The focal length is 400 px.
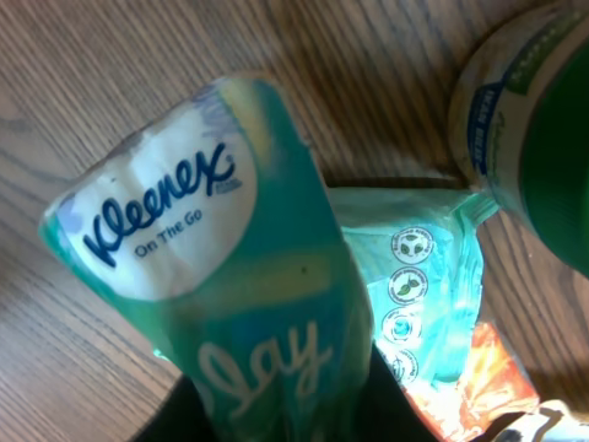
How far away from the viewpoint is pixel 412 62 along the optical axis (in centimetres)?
14.2

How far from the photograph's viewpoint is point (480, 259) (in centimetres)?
14.1

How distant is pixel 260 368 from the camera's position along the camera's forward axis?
2.43 inches

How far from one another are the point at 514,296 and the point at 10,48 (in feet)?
0.748

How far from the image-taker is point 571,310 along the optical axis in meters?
0.174

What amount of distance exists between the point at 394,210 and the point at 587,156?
0.244 feet

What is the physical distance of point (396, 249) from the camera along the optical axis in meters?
0.142

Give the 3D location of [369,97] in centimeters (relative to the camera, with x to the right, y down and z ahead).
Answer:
(2.7, -4.5, 14.7)

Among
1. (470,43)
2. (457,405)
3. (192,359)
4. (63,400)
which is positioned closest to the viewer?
(192,359)

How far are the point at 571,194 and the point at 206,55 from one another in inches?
4.80

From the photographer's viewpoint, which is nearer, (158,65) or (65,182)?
(158,65)

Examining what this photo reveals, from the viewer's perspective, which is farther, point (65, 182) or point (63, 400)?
point (63, 400)

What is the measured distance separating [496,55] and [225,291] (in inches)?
4.00

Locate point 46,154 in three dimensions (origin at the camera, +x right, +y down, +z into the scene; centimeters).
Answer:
(-10.6, -2.8, 16.3)

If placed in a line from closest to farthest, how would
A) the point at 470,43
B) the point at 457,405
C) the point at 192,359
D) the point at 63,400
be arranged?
the point at 192,359 < the point at 470,43 < the point at 457,405 < the point at 63,400

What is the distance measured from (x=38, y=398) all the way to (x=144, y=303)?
0.214 metres

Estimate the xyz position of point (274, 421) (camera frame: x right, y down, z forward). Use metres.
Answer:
(-0.003, 0.031, 0.062)

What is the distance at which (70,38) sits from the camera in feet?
0.476

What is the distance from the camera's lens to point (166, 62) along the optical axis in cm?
14.6

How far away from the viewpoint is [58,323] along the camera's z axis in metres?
0.196

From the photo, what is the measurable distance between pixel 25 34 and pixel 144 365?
159 mm

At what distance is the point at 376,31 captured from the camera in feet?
0.455

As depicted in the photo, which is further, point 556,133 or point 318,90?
point 318,90
